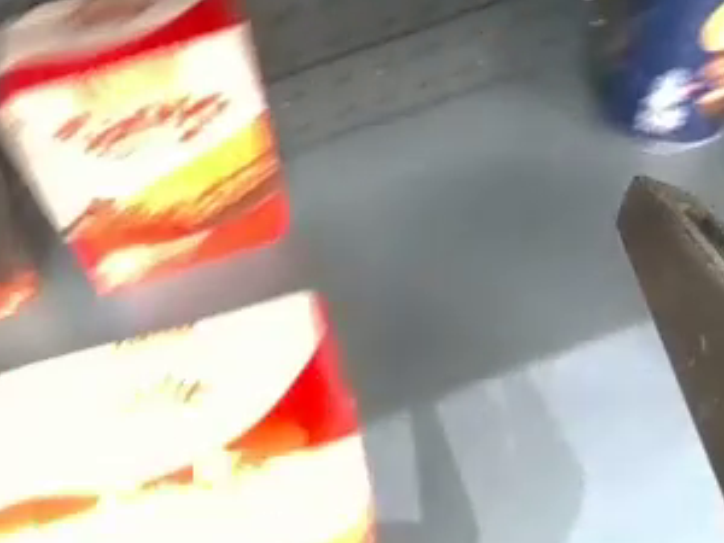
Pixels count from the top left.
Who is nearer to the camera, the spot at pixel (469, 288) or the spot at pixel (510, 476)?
the spot at pixel (510, 476)
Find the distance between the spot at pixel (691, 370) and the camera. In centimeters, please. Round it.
about 11 centimetres
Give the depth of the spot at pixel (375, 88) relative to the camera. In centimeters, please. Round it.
about 43 centimetres
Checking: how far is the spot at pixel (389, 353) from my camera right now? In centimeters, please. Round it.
about 35 centimetres
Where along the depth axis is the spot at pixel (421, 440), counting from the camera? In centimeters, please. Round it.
about 33 centimetres
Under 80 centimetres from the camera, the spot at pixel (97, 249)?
yes
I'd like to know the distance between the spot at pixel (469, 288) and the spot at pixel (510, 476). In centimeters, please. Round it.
about 9 centimetres
